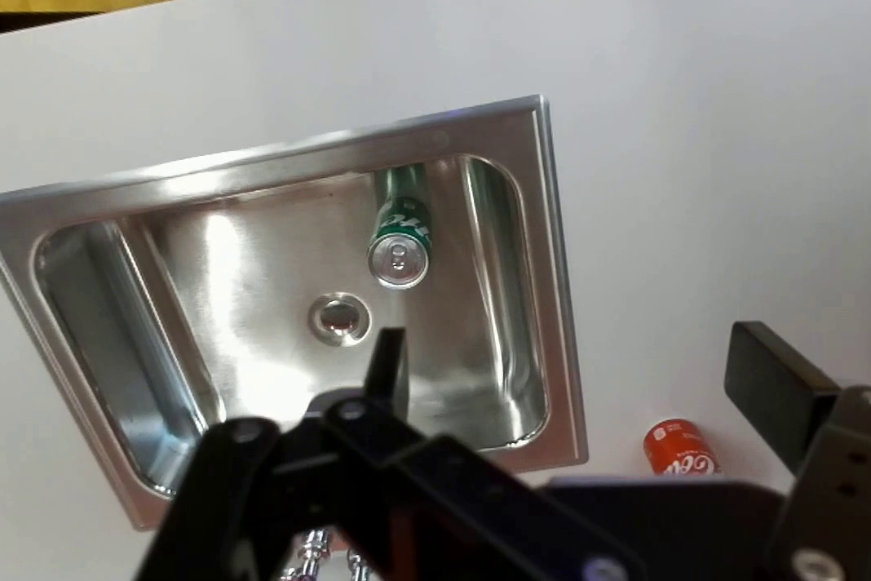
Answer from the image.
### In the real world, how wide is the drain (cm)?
approx. 6.7 cm

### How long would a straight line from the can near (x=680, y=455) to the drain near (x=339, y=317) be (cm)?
approx. 37.1 cm

